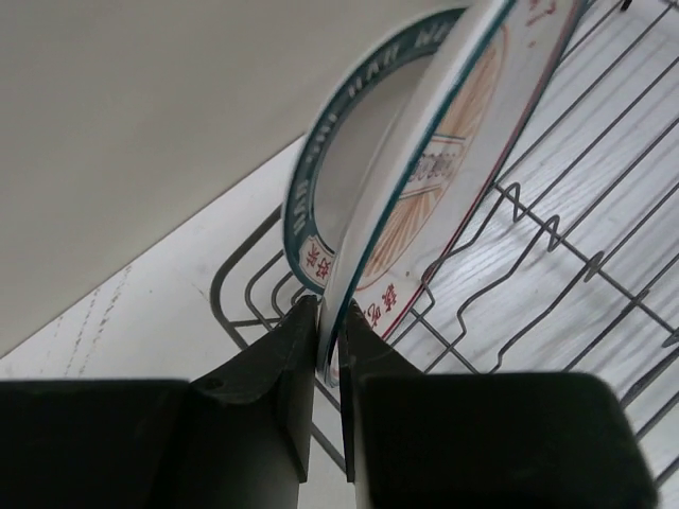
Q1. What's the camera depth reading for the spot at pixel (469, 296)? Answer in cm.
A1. approx. 31.5cm

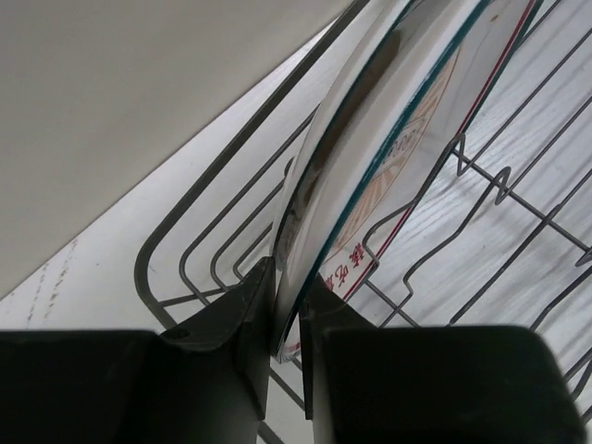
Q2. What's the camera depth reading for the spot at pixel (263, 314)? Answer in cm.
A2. approx. 10.7cm

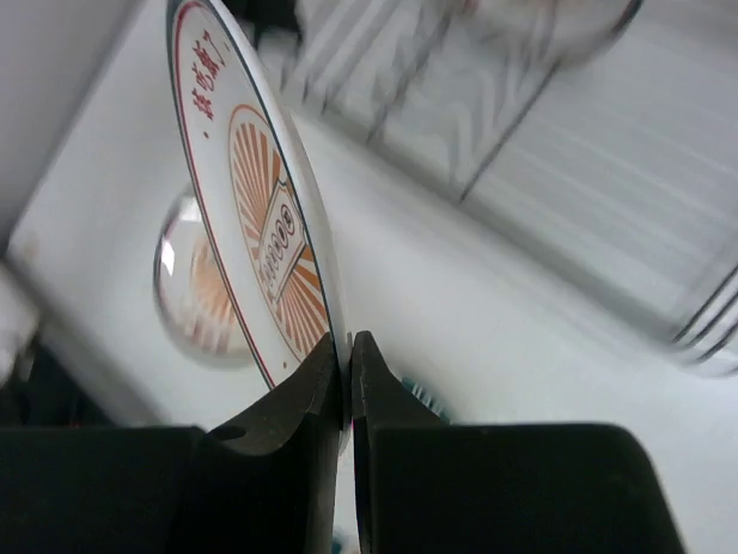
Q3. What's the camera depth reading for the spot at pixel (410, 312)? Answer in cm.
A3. approx. 42.6cm

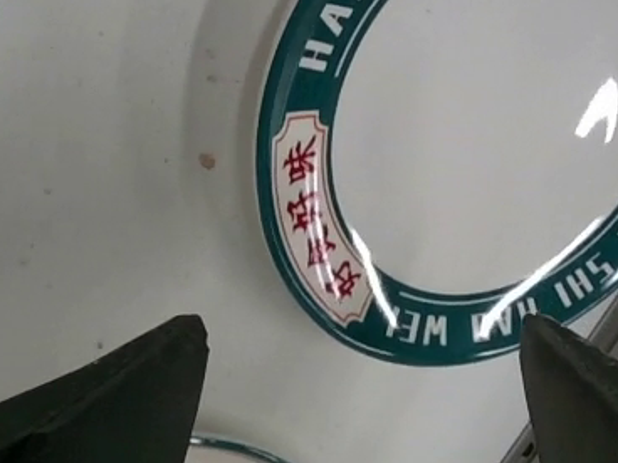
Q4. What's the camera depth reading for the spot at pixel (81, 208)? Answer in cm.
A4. approx. 19.0cm

